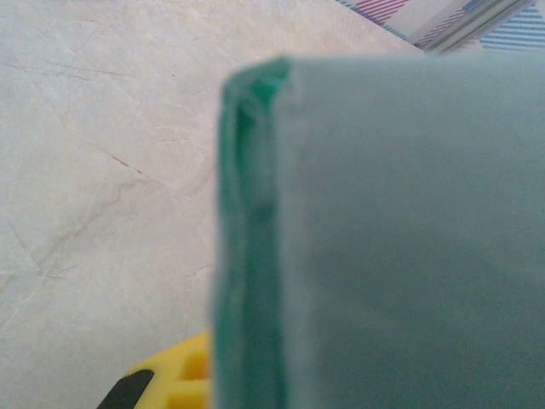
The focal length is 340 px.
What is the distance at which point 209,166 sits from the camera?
0.219m

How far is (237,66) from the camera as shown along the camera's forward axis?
273 millimetres

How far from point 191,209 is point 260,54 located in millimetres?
174

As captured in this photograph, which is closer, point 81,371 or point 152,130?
point 81,371

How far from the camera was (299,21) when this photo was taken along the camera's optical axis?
0.366 meters

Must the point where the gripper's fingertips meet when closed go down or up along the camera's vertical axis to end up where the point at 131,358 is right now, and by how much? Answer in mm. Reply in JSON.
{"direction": "down", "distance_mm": 35}

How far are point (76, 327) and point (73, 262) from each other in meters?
0.029

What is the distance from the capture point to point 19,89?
163 mm

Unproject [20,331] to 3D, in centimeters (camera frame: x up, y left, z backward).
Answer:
(-5.0, 9.9, -13.2)

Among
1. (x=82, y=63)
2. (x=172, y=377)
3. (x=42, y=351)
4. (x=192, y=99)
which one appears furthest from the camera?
(x=192, y=99)

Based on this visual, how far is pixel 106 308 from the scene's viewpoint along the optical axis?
0.154m

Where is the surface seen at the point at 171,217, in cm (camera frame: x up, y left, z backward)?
(-0.7, 5.5, -19.0)

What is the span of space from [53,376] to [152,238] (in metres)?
0.073

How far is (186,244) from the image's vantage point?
190 millimetres

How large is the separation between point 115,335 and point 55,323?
0.083ft

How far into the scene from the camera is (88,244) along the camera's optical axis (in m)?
0.158

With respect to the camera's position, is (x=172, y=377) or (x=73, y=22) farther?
(x=73, y=22)

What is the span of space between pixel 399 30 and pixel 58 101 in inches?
23.94

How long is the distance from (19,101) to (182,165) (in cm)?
8.6

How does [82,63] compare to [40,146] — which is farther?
[82,63]

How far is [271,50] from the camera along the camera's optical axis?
12.26 inches

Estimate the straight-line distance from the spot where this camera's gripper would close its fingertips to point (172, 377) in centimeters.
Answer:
3.7

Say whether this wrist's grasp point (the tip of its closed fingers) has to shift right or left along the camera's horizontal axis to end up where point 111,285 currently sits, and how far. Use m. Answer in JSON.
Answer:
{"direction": "left", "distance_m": 0.075}

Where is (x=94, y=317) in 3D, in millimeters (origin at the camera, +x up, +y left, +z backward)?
(-50, 78, -150)

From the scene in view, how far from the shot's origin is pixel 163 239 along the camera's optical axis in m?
0.183

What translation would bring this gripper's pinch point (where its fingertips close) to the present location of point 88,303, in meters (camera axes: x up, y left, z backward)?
(-0.009, 0.082, -0.057)

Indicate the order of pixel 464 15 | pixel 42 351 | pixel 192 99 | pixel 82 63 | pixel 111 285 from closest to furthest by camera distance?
pixel 42 351
pixel 111 285
pixel 82 63
pixel 192 99
pixel 464 15
